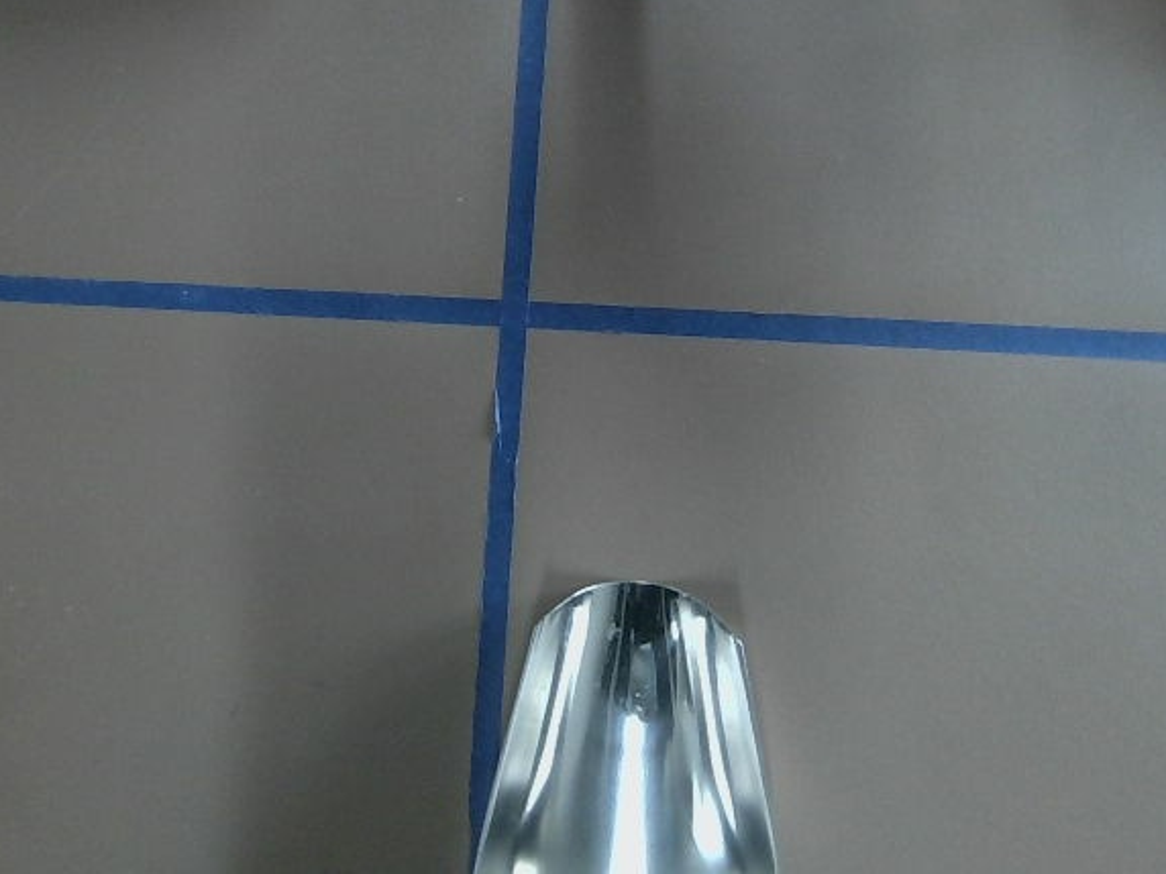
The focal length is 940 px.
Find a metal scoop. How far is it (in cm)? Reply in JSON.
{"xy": [630, 773], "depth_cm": 31.1}
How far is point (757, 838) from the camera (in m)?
0.309
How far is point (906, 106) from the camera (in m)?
0.338
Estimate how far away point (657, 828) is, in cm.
30.8
